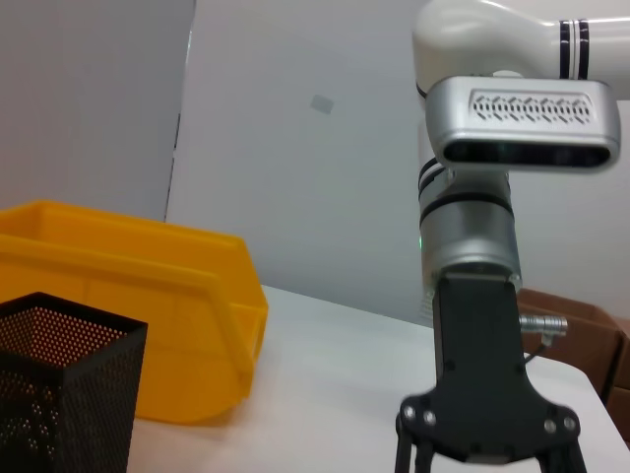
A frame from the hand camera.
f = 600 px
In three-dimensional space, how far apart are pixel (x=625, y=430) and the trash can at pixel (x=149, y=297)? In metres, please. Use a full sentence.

Measured in 3D, the distance from pixel (x=625, y=430) to the trash can at pixel (x=149, y=297) is 2.570 meters.

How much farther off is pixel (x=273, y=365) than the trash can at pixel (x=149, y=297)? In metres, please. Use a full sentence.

Measured from the camera, pixel (x=273, y=365) sits behind the trash can at pixel (x=149, y=297) by 0.172 meters.

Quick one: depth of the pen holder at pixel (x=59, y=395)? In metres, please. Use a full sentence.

The camera's distance to the pen holder at pixel (x=59, y=395) comes out to 0.266 meters.

